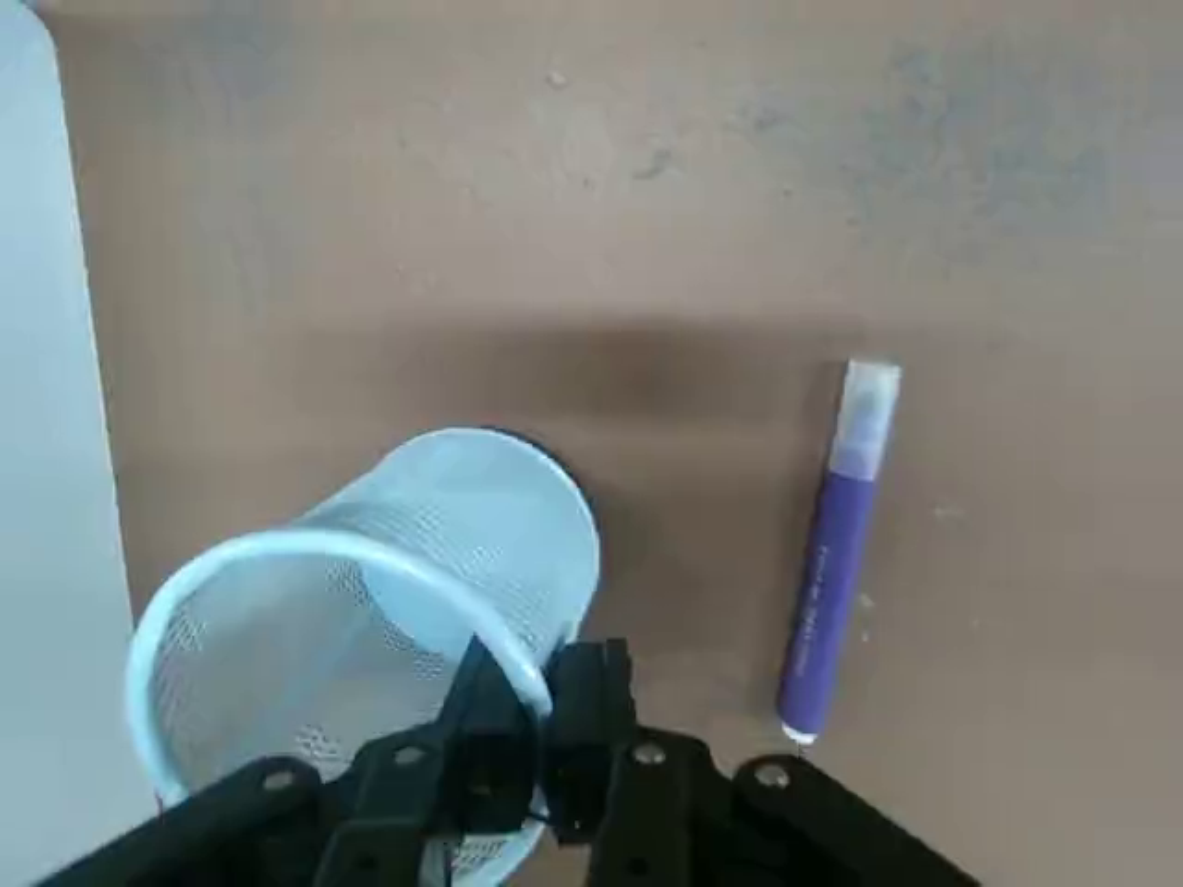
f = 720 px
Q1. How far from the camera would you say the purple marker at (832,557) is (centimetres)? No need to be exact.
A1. 23cm

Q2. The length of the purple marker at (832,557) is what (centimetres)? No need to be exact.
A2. 13cm

